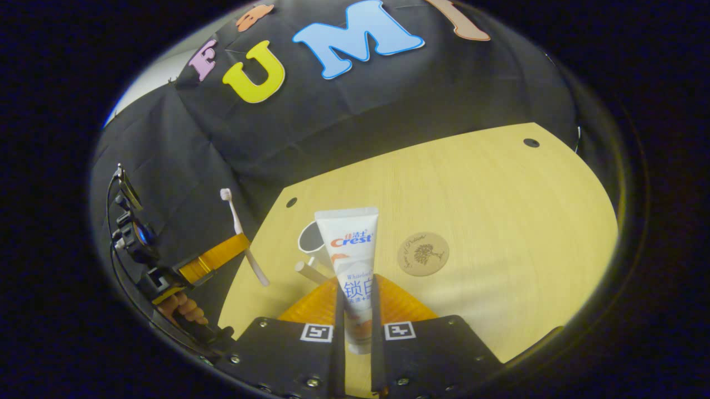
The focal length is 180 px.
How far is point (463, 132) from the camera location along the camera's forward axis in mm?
480

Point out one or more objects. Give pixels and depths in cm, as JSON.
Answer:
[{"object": "desk", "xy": [473, 187], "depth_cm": 33.8}, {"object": "coaster", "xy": [424, 253], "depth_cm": 28.5}, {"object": "cup", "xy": [311, 239], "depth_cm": 32.0}, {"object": "toothpaste", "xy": [349, 243], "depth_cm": 10.3}]

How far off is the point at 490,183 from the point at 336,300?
0.402 metres

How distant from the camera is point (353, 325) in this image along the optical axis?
10.9cm

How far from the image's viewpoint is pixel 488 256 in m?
0.219

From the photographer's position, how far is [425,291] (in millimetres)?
232

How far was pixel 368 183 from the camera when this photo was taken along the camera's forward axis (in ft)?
1.751

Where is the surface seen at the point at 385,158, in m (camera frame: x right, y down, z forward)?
(0.107, -0.163, 0.607)

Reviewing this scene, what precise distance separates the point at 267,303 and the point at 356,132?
2.156 ft

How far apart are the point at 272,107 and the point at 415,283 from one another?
0.804 m

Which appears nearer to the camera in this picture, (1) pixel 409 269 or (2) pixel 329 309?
(2) pixel 329 309

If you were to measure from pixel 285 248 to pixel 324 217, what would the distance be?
0.431m

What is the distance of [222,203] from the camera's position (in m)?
0.842

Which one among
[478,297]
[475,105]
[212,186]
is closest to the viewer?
[478,297]

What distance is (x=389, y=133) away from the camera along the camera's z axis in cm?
56.9

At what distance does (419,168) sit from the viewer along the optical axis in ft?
1.577

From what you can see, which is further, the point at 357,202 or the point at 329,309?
the point at 357,202

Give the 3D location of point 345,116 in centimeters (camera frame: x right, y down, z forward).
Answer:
(-3.3, -32.8, 56.0)
